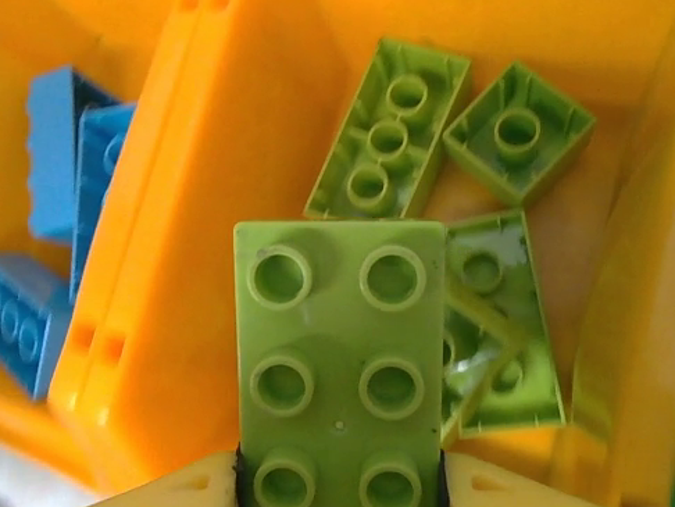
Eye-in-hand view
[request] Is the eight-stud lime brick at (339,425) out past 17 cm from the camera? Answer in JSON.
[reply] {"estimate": false}
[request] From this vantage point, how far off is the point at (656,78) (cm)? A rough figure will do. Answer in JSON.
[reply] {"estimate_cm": 14}
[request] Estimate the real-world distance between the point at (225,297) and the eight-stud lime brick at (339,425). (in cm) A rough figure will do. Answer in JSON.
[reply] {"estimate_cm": 9}
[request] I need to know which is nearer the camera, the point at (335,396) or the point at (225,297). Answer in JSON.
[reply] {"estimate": "point at (335,396)"}
